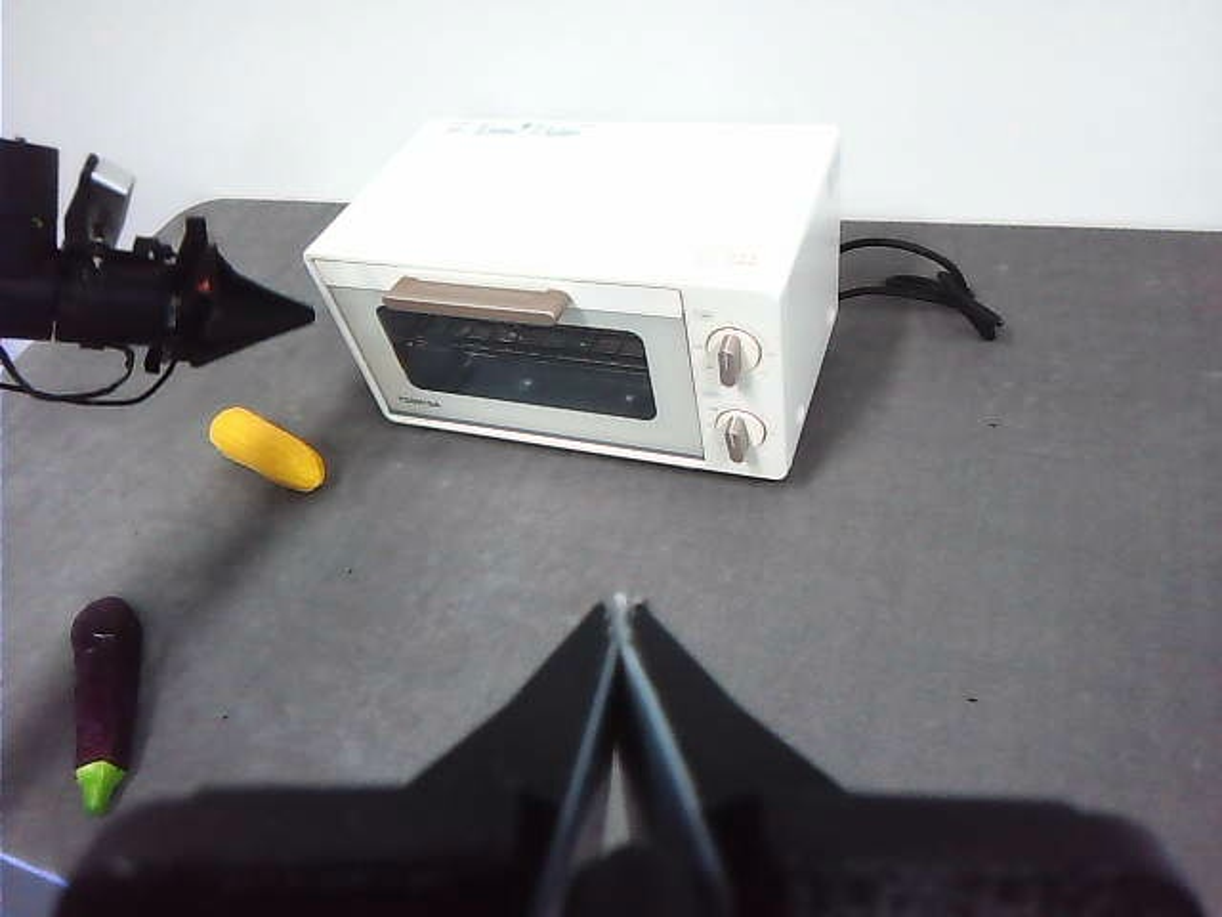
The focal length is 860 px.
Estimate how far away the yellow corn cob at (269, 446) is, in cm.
71.7
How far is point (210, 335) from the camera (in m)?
0.553
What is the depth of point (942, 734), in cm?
52.8
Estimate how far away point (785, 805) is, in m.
0.057
